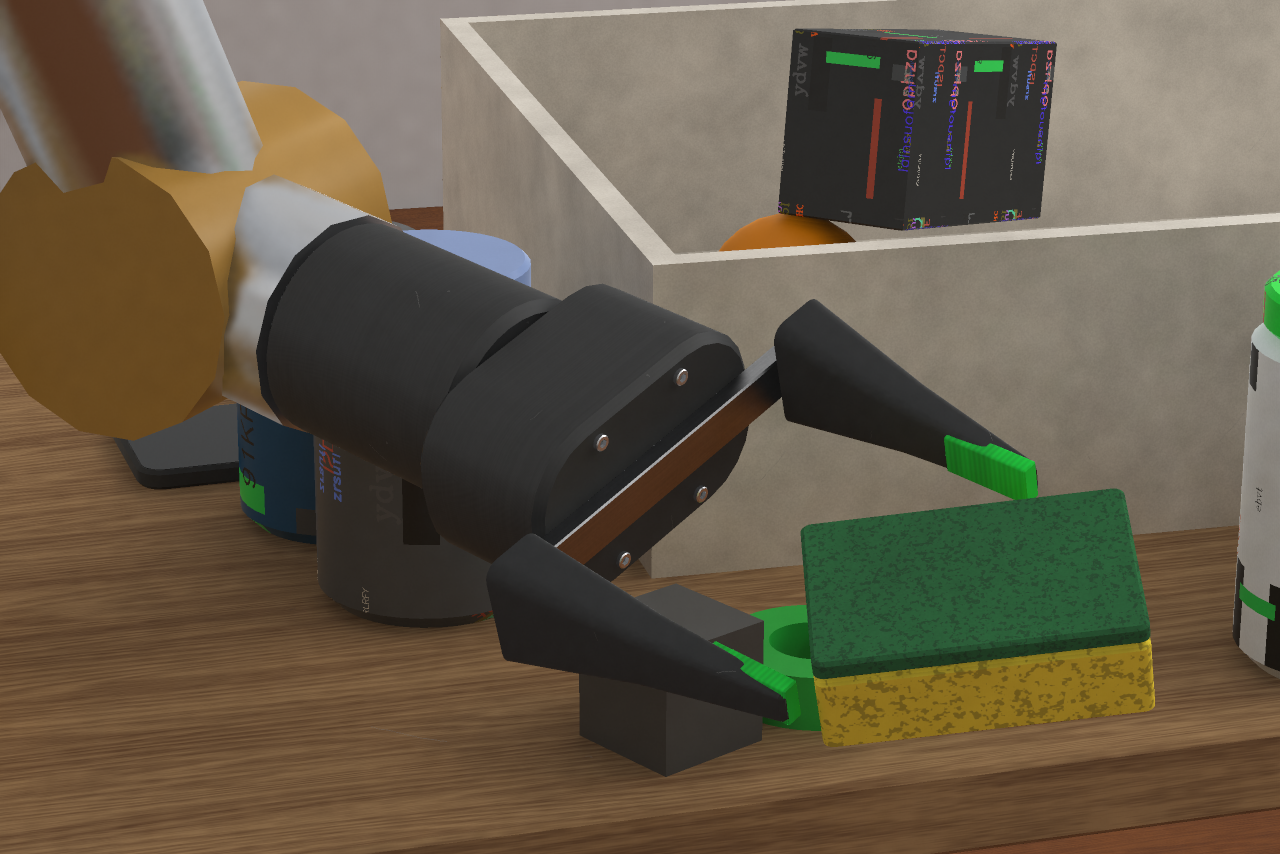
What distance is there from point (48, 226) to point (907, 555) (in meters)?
0.30

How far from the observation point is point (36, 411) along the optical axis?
144.6cm

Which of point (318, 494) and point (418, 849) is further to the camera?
point (318, 494)

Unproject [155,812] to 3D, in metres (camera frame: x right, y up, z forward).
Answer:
(-0.152, -0.121, 1.089)

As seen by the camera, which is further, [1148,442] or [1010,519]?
[1148,442]

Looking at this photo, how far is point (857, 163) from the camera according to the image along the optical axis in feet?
4.67

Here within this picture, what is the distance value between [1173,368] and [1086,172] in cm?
40.8

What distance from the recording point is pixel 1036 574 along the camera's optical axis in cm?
90.5

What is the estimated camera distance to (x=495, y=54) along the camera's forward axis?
5.032ft

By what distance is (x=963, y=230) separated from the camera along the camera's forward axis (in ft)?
5.53

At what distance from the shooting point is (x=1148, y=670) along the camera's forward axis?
894 millimetres

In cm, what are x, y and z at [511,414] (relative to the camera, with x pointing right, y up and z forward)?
(-3.6, 0.3, 96.9)

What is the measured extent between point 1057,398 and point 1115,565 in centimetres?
39.1

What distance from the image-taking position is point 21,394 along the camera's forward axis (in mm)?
1466

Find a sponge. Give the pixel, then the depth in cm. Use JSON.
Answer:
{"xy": [976, 618], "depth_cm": 89.6}

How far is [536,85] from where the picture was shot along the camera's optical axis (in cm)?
161.0

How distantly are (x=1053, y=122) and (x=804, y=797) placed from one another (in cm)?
64.9

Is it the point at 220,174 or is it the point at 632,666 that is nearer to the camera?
the point at 632,666
